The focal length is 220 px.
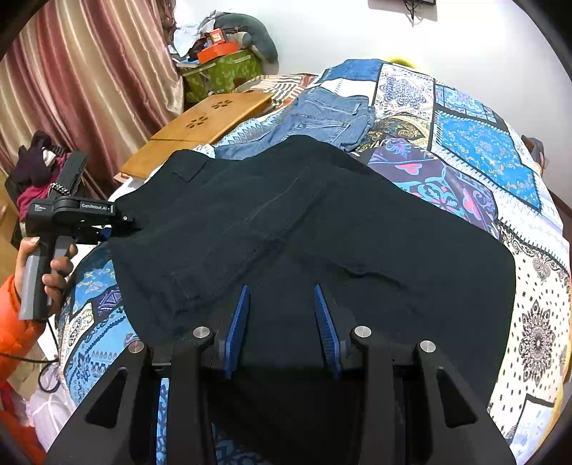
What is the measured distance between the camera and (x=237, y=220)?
157 mm

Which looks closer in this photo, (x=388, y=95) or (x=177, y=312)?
(x=177, y=312)

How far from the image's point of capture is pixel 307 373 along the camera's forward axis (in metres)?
0.091

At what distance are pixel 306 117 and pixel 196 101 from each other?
4.729ft

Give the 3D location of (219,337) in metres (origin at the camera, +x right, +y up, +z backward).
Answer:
(-0.021, -0.035, -0.070)

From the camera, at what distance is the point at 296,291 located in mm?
119

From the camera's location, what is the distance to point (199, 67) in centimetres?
109.7

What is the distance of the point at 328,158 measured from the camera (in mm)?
190

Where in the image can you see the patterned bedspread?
(483,154)

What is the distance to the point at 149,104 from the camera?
1154 millimetres

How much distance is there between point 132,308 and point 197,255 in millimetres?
63

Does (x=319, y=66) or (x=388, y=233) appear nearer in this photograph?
(x=388, y=233)

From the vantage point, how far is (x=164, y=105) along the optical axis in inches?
49.17

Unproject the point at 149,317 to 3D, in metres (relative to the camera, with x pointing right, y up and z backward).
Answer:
(-0.085, -0.052, -0.117)

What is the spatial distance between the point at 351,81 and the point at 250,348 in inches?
26.53

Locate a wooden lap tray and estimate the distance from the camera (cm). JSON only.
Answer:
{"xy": [200, 125], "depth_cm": 60.5}

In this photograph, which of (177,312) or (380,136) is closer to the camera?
(177,312)

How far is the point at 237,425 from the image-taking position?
7.9 cm
